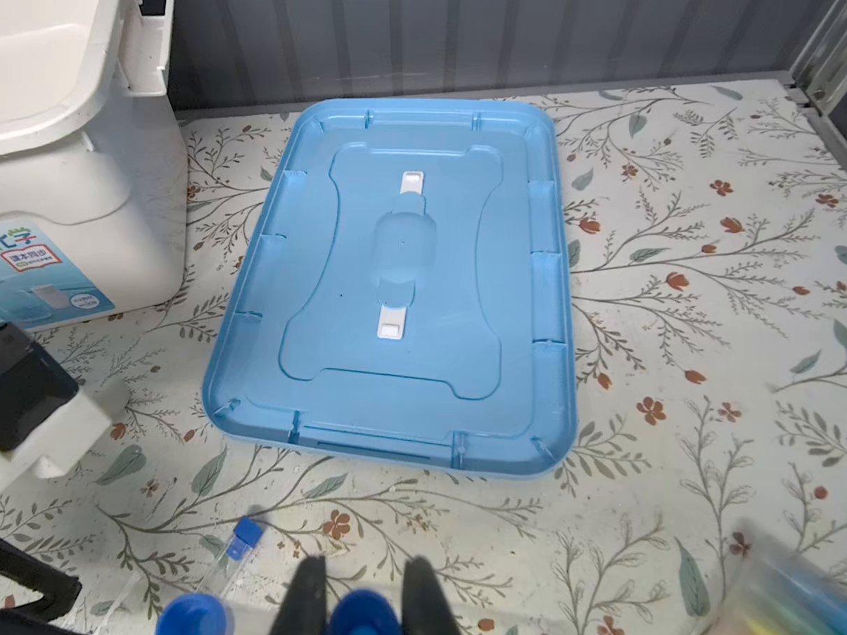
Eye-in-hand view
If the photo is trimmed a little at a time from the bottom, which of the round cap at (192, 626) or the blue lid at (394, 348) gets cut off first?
the round cap
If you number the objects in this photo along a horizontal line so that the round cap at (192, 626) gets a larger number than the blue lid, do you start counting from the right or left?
right
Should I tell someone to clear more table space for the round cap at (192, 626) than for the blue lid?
no
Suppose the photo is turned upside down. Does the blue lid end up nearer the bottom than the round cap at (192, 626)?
yes
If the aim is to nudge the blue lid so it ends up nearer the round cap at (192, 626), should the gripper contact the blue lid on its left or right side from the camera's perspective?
right
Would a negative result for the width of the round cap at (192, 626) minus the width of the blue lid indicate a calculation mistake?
no
